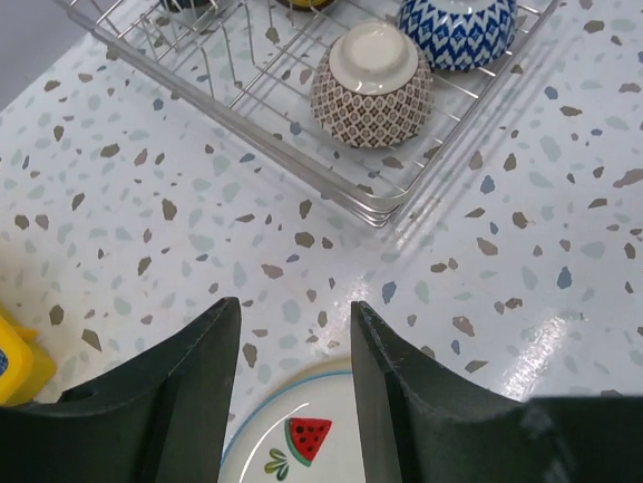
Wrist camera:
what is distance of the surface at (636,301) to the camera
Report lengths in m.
0.350 meters.
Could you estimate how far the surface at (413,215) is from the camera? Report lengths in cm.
39.4 centimeters.
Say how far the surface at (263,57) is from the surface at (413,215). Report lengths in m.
0.245 meters.
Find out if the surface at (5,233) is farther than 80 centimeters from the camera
No.
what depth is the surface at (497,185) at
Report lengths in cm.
39.5 centimeters.
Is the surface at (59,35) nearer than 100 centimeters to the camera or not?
Yes.
